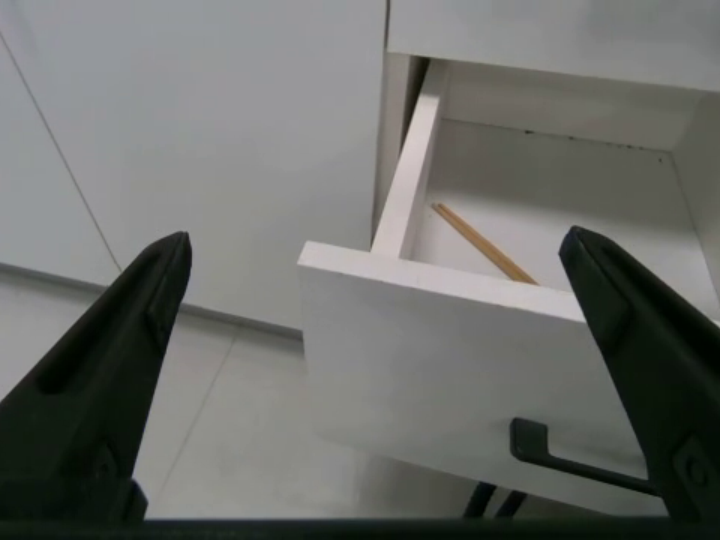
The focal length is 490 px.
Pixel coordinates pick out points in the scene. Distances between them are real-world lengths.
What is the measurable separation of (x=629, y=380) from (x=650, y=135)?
60.8 cm

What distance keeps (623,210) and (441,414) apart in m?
0.36

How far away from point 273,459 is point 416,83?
21.98 inches

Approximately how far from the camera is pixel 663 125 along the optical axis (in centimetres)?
58.7

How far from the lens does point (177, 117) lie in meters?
0.49

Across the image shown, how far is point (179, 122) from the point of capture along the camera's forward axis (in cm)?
49.3

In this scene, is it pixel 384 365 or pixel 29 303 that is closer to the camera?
pixel 384 365

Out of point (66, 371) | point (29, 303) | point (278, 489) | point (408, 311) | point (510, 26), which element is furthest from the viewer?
point (29, 303)

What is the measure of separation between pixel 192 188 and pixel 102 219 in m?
0.18

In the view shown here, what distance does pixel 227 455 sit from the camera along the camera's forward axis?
0.72 meters

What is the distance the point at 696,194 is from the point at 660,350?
54.7 centimetres

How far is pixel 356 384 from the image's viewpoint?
32.8 centimetres

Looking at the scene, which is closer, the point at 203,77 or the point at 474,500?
the point at 203,77

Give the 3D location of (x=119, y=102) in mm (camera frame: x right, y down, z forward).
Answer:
(-248, -172, 494)

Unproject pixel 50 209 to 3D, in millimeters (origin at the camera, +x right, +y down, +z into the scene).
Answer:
(-436, -86, 671)

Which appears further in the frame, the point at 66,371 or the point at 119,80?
the point at 119,80

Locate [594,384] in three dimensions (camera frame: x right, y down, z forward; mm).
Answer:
(124, 61, 261)

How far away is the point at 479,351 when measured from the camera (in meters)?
0.27

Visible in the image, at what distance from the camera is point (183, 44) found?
1.400ft

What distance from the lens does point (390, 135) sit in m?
0.45

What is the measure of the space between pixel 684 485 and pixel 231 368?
2.572 ft

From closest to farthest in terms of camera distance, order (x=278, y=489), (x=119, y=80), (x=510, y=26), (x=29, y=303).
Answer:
(x=510, y=26)
(x=119, y=80)
(x=278, y=489)
(x=29, y=303)

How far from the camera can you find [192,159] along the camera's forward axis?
52.7cm
